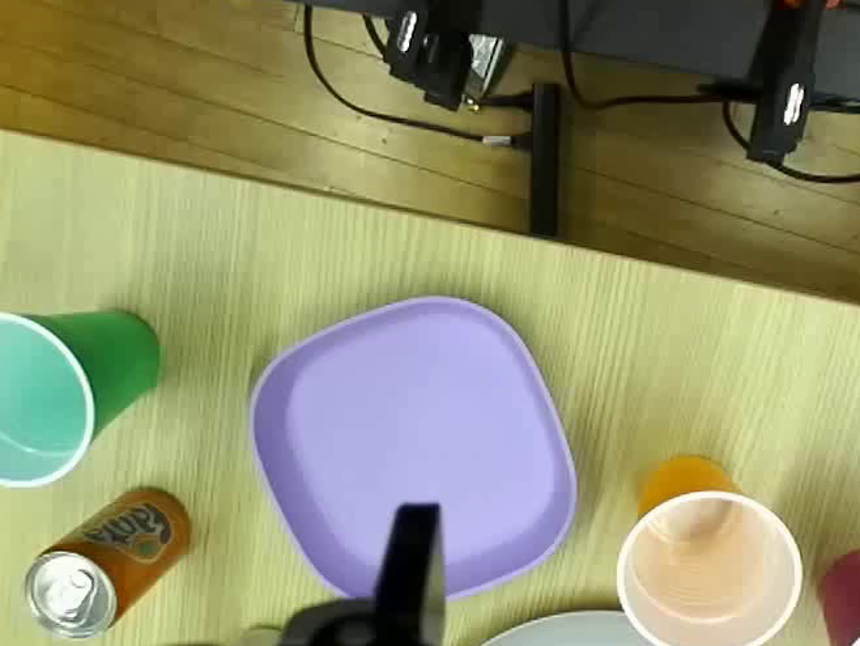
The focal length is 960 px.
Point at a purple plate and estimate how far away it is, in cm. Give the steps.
Pixel: (404, 415)
Endpoints: (361, 316), (467, 594)
Apparent size = √((467 - 361)² + (594 - 316)²) = 298 px
Physical size ≈ 18.7 cm
Distance = focal length · physical size / apparent size = 960 · 18.7 / 298 = 60.2 cm
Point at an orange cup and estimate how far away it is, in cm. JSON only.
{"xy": [706, 559], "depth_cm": 59.2}
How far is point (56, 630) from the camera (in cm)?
53.4
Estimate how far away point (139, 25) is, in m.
1.238
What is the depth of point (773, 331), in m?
0.567
